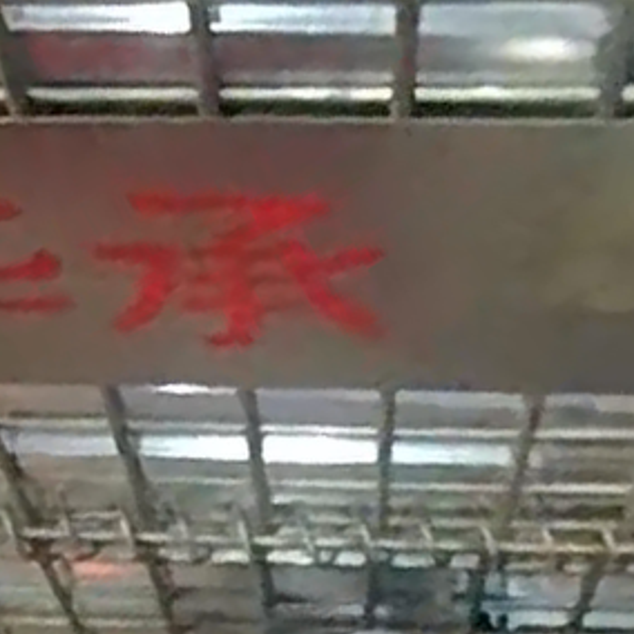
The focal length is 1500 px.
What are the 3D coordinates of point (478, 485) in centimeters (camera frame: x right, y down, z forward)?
(6.4, 6.7, 60.4)

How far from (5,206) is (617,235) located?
17.2cm

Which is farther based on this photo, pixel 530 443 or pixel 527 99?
pixel 530 443

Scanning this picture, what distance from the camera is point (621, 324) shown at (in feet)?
1.546

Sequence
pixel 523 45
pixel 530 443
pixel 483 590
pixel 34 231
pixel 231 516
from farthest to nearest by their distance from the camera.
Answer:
pixel 483 590
pixel 231 516
pixel 530 443
pixel 34 231
pixel 523 45

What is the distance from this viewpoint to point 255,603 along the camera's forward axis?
2.413ft

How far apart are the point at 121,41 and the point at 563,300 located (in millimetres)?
160

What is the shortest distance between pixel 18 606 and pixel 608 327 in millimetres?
406

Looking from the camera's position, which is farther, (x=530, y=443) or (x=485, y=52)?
(x=530, y=443)

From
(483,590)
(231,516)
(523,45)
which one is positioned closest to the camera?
(523,45)

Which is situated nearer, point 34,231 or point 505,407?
point 34,231

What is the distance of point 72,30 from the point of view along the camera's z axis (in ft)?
1.238

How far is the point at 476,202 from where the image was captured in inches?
16.37

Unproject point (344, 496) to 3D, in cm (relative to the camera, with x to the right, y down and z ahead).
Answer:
(1.1, 7.5, 62.9)

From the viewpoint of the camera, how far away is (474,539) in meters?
0.634

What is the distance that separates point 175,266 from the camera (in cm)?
45.3

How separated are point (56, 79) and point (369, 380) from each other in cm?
17.2

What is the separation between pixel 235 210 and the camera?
42.7 cm

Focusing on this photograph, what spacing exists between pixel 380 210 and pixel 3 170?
0.106 meters

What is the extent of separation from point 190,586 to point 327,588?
0.066 metres

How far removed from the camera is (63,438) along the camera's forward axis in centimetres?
58.0

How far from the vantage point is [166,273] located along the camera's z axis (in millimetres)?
456

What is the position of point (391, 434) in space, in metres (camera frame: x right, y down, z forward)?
(0.027, 0.043, 0.559)
